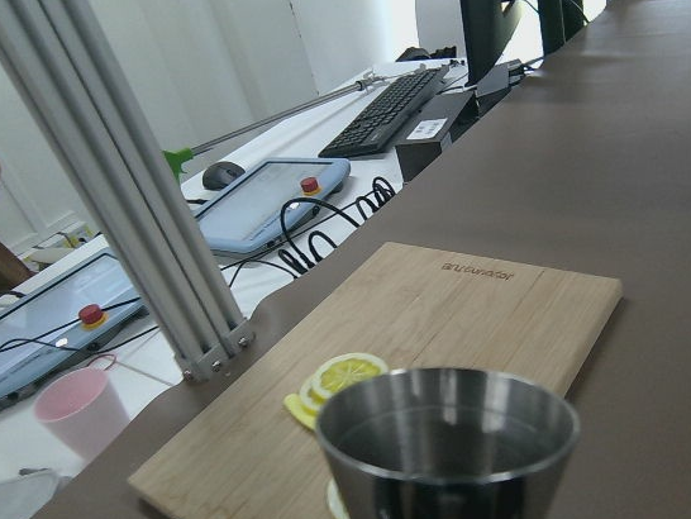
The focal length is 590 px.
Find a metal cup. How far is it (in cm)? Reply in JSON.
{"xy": [447, 458], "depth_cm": 12.7}
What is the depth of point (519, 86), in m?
0.95
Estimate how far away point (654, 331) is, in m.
0.44
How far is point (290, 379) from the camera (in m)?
0.46
